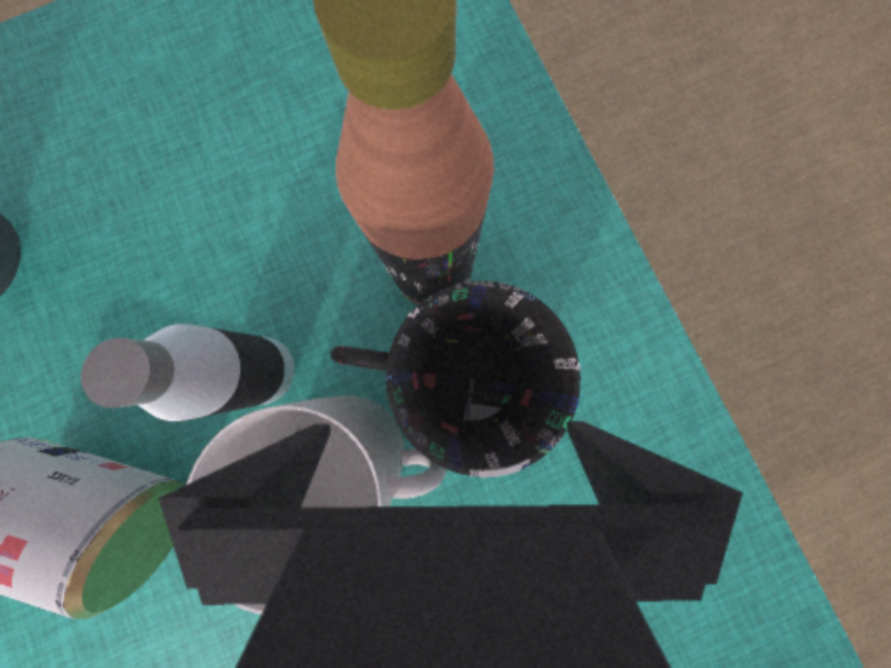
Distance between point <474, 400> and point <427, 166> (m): 0.180
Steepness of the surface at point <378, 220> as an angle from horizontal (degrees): 66
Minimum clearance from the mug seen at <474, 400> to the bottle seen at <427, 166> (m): 0.010
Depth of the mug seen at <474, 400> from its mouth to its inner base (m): 0.096
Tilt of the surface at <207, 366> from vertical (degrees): 30
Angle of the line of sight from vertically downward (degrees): 6
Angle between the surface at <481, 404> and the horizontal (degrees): 0
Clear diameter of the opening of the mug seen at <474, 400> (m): 0.085
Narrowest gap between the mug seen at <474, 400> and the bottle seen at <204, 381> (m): 0.050
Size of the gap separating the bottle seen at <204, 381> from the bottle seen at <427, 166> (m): 0.097
